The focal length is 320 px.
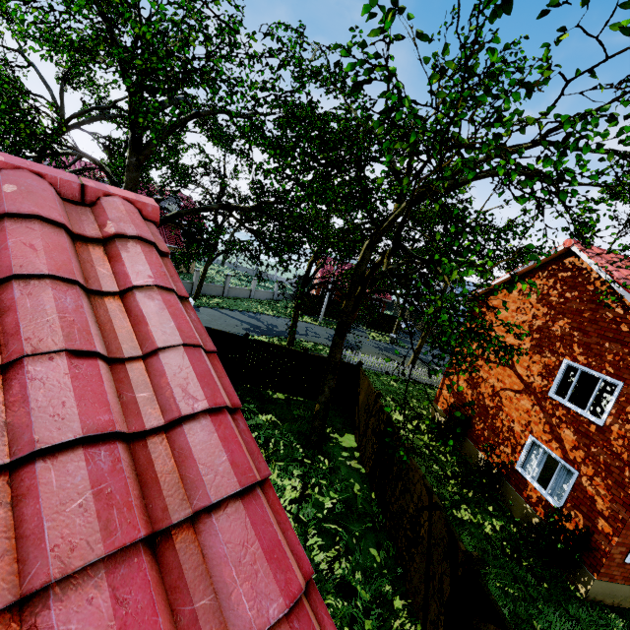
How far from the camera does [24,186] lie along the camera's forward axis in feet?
6.50

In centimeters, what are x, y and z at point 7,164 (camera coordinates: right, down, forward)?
(-200, -97, 204)

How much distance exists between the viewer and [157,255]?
2.34 m

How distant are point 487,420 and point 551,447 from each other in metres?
3.16

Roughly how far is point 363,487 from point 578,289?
33.4 ft

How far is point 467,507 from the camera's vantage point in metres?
11.0

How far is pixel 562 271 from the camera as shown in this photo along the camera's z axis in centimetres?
1194

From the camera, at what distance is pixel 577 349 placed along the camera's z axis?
1059 centimetres

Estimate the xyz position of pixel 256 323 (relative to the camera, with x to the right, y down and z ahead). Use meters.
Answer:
(-5.15, 0.74, 27.70)

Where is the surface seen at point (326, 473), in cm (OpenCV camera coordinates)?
(39, 551, 1091)

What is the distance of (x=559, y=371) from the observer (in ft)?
36.0

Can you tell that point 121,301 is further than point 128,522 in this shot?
Yes

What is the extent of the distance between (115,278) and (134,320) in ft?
1.25

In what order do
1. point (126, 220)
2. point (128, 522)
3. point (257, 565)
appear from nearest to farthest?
point (128, 522)
point (257, 565)
point (126, 220)

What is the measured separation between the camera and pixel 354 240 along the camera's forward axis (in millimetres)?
12891

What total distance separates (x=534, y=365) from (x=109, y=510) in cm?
1435

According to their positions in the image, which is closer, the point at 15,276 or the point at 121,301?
the point at 15,276

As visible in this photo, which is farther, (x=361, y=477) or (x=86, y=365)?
(x=361, y=477)

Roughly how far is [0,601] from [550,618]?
11.6 m

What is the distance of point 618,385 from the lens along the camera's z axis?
9109 mm

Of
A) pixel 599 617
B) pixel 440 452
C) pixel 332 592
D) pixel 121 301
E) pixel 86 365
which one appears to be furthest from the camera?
pixel 440 452

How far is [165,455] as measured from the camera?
1479mm

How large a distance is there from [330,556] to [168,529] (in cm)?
840
